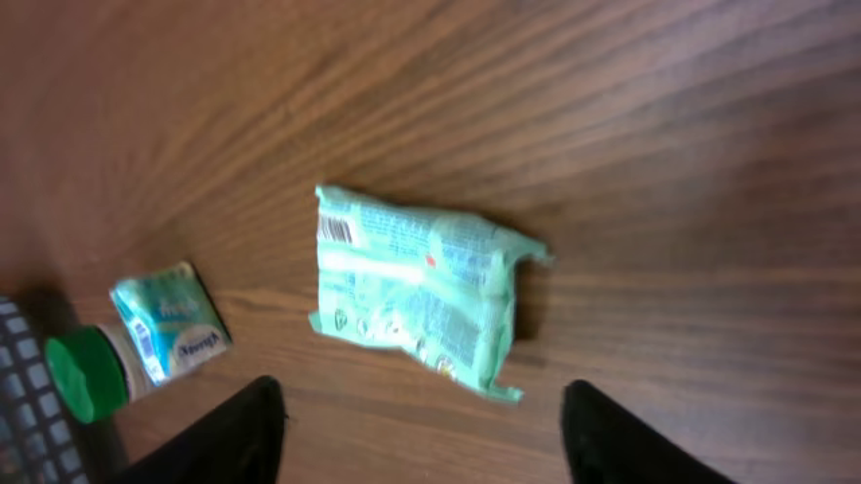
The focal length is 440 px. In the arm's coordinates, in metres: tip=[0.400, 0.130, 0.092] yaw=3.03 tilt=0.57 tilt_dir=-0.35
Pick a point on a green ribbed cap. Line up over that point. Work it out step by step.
Green ribbed cap: pixel (85, 369)
Going straight down, the gripper lands at: (557, 264)
Error right in the picture ≈ -0.283 m
Error up in the picture ≈ -0.107 m
Picture right, in the arm's axes = (cos(yaw), sin(yaw)) = (cos(3.03), sin(3.03)) = (-0.994, 0.111)
Picture up, in the arm's axes = (-sin(yaw), cos(yaw)) = (-0.111, -0.994)
Move = error right × picture right + error up × picture up = -0.283 × (-0.994, 0.111) + (-0.107) × (-0.111, -0.994) = (0.293, 0.075) m
Goal = tip + move = (0.400, 0.130) + (0.293, 0.075) = (0.693, 0.205) m
Distance to move = √(0.293² + 0.075²) = 0.302 m
Lined up to begin with (within 0.02 m)? 0.302 ≥ 0.02, so no
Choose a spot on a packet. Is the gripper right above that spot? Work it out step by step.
Packet: pixel (413, 262)
Going straight down, the gripper lands at: (557, 264)
Error right in the picture ≈ -0.055 m
Error up in the picture ≈ -0.003 m
Picture right, in the arm's axes = (cos(yaw), sin(yaw)) = (cos(3.03), sin(3.03)) = (-0.994, 0.111)
Picture up, in the arm's axes = (-sin(yaw), cos(yaw)) = (-0.111, -0.994)
Move = error right × picture right + error up × picture up = -0.055 × (-0.994, 0.111) + (-0.003) × (-0.111, -0.994) = (0.055, -0.003) m
Goal = tip + move = (0.400, 0.130) + (0.055, -0.003) = (0.455, 0.127) m
Distance to move = √(0.055² + (-0.003)²) = 0.055 m
Lined up (within 0.02 m)? 0.055 ≥ 0.02, so no
